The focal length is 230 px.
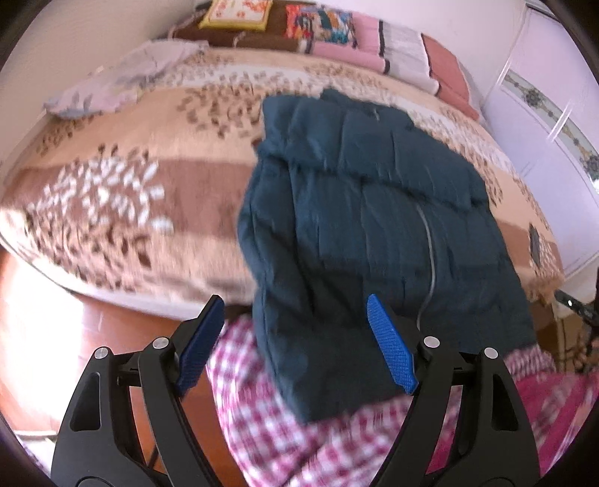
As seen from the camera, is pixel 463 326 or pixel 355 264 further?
pixel 463 326

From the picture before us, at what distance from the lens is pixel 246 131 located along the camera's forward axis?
37.7 cm

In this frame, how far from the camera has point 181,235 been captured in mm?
266

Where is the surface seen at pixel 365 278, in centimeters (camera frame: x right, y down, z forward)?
(8.2, 4.3, 25.6)

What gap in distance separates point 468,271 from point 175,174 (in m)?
0.474

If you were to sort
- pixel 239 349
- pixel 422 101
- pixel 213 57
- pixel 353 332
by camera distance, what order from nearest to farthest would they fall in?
pixel 239 349 → pixel 353 332 → pixel 213 57 → pixel 422 101

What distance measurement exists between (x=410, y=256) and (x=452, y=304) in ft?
0.445

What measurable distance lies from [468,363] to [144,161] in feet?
1.446

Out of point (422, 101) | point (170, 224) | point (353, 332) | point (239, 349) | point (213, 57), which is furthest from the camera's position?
point (422, 101)

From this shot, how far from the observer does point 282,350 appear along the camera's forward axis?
0.526 ft

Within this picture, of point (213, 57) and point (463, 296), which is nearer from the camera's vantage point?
point (463, 296)

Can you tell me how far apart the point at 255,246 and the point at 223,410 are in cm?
17.3

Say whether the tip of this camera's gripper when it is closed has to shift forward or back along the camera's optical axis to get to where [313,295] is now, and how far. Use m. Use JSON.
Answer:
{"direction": "forward", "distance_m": 0.105}

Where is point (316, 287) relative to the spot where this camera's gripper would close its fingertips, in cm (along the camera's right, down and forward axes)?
(2.2, 1.4, 10.9)

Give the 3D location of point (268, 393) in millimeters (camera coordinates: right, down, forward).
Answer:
(-23, 133, 167)

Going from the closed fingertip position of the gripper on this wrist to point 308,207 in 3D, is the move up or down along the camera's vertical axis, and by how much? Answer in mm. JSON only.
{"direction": "up", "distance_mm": 76}

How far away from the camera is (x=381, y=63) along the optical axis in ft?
2.656

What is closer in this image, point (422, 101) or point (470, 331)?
point (470, 331)

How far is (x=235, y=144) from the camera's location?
352 mm

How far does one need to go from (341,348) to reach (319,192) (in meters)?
0.187

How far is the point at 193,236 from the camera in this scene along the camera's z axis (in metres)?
0.268

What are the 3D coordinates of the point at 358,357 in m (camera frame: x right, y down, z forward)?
(0.058, 0.108, 0.188)

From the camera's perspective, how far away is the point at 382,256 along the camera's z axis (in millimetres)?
256

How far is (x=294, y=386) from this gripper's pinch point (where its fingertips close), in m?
0.068

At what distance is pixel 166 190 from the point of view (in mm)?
286

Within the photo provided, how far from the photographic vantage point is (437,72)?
0.899 m

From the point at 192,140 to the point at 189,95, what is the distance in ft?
0.727
